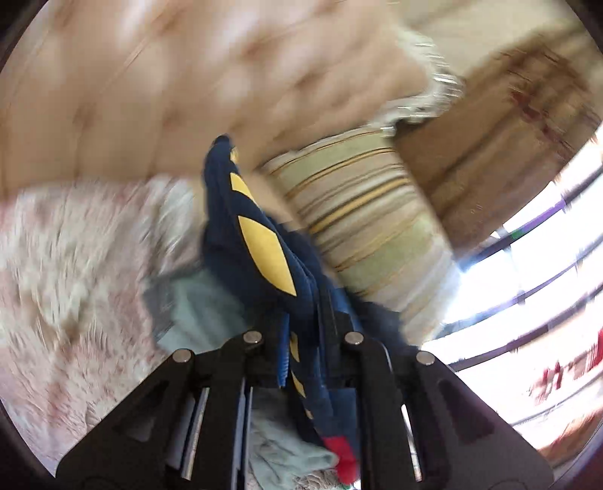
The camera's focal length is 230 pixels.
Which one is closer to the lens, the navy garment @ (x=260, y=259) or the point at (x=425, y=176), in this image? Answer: The navy garment @ (x=260, y=259) is closest.
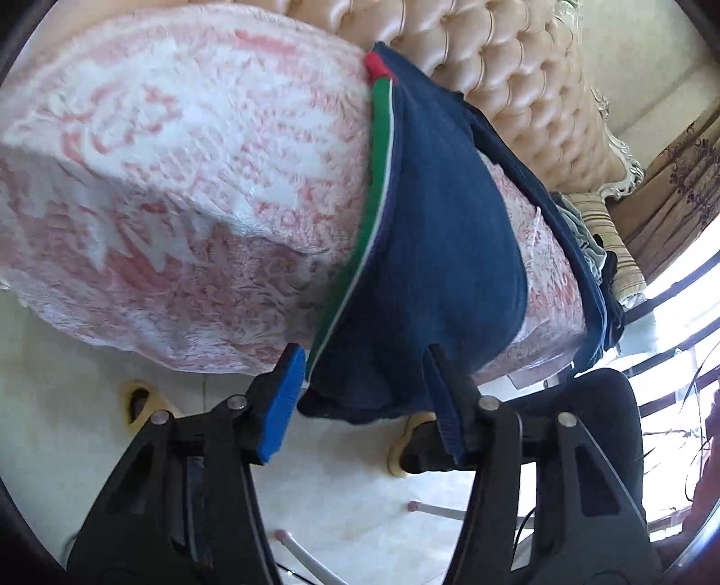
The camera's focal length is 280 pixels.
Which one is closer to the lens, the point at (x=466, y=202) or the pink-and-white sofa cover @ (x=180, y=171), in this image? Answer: The pink-and-white sofa cover @ (x=180, y=171) is closest.
